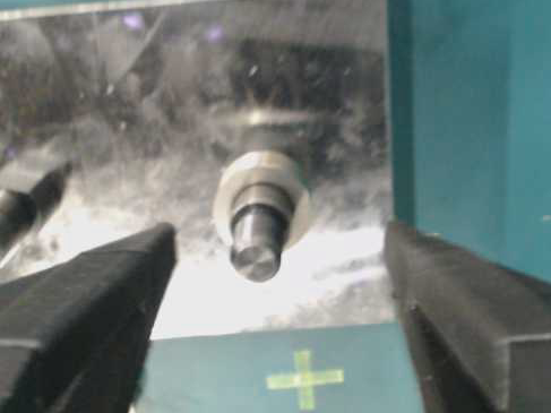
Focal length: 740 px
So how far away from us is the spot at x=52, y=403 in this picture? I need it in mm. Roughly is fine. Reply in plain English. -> The z-distance from the camera to the spot at x=52, y=403 is 96 mm.
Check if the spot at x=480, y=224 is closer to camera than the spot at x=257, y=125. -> nope
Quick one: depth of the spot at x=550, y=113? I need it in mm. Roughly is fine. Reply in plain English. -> The z-distance from the camera to the spot at x=550, y=113 is 225 mm.
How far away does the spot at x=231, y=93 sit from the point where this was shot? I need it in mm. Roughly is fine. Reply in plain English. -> The spot at x=231, y=93 appears at a camera distance of 199 mm.
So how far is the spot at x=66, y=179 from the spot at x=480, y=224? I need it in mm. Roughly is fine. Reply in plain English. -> The segment joining the spot at x=66, y=179 and the spot at x=480, y=224 has a length of 130 mm.
